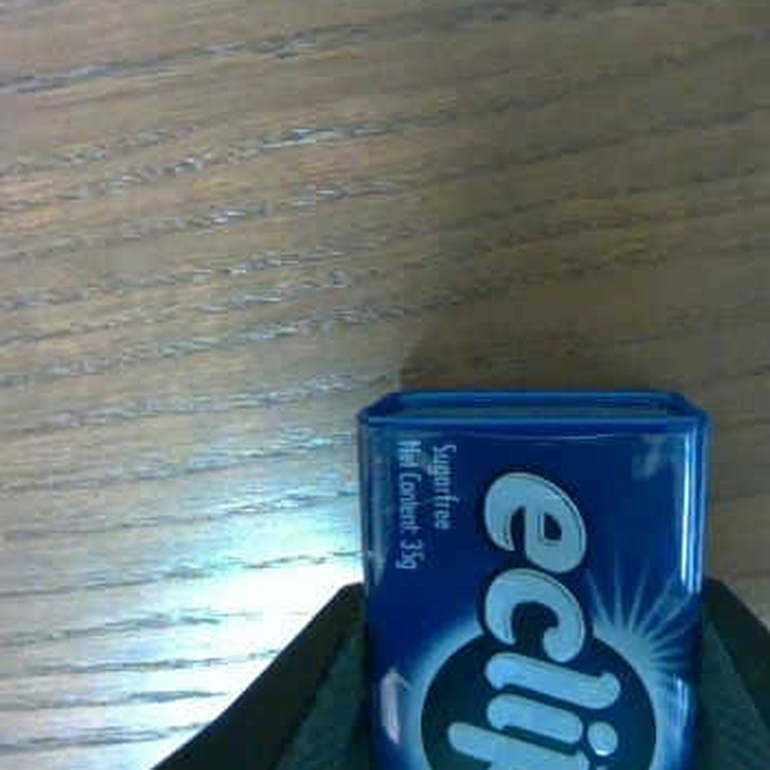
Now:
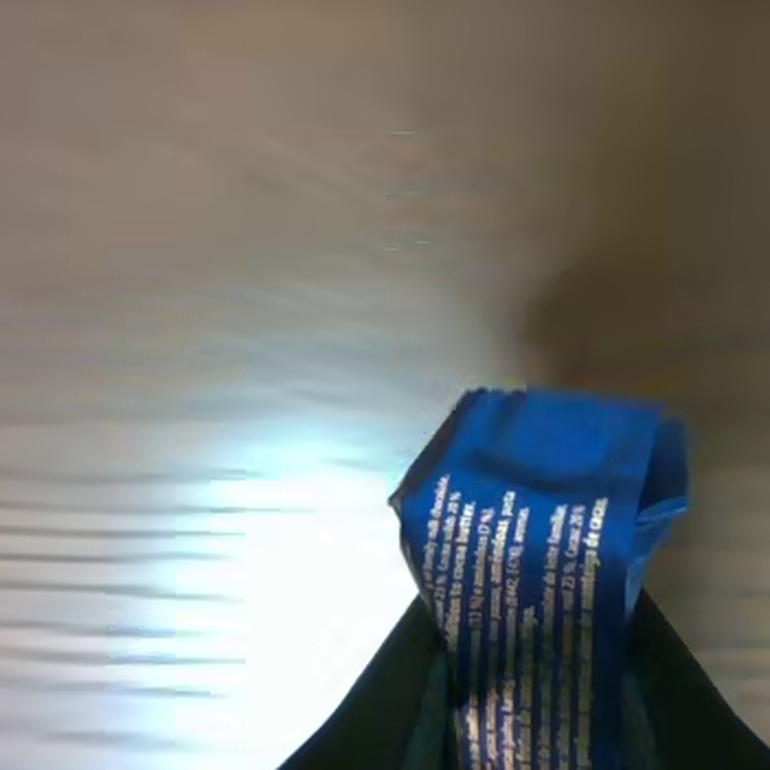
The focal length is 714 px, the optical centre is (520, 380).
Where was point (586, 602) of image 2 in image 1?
moved
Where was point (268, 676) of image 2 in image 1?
out of view
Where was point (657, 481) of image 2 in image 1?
on the gripper
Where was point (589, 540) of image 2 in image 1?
out of view
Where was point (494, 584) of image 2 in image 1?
moved
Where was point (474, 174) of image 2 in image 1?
out of view
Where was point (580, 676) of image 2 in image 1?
on the gripper
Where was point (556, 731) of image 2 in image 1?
on the gripper
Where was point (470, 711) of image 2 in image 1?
on the gripper
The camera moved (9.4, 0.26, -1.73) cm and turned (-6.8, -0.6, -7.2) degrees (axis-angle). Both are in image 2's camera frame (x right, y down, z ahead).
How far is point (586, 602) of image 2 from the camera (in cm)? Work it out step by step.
In image 1: it moved, so can't triangulate
Depth by eye ~ 6.8 cm
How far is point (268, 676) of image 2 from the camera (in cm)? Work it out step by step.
In image 1: out of view, so can't triangulate
Depth by eye ~ 12.7 cm
